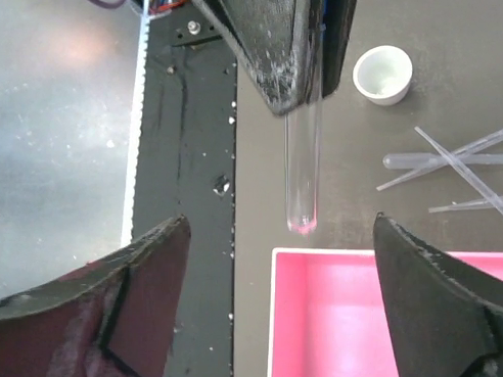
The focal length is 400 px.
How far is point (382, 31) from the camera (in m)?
0.368
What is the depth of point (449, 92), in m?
0.333
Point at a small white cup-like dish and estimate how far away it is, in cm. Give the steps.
Position in the image: (383, 72)
Edge pixels: (353, 75), (411, 75)
Size in pixels = 411 - 353 = 58 px
True size: about 4.6 cm
Depth = focal length * true size / size in pixels = 400 * 4.6 / 58 = 31.7 cm
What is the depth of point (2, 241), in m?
0.470
